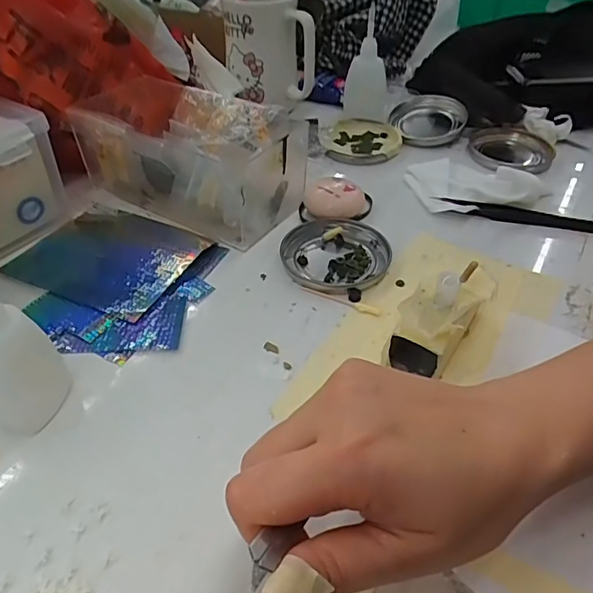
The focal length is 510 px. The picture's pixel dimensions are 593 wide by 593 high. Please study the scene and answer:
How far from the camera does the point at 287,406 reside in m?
0.281

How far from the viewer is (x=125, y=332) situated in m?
0.322

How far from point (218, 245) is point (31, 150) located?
14.7 cm

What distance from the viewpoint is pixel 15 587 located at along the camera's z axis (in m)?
0.214

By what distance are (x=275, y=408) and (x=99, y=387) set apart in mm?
102

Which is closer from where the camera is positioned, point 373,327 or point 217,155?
point 373,327

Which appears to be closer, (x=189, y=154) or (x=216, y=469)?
(x=216, y=469)

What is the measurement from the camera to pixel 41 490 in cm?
24.6

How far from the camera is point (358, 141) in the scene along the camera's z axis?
0.515 m

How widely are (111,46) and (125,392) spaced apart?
0.293 m

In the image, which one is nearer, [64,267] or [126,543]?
[126,543]

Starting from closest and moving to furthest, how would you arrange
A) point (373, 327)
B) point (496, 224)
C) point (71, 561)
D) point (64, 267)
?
point (71, 561)
point (373, 327)
point (64, 267)
point (496, 224)

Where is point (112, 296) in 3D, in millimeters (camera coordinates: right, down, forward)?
(-123, 0, 339)

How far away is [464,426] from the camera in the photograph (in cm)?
18.7

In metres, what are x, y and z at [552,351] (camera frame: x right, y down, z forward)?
(0.157, 0.034, 0.312)

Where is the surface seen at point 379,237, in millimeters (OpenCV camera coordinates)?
(63, -45, 387)

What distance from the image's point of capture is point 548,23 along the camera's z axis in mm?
632

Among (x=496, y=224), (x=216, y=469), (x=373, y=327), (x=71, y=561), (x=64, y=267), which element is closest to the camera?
(x=71, y=561)

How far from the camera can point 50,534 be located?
0.758 feet

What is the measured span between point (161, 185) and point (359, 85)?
10.29 inches

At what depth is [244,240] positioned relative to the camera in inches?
15.54

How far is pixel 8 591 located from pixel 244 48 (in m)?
0.476

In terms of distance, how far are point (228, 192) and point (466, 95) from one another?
30.6cm
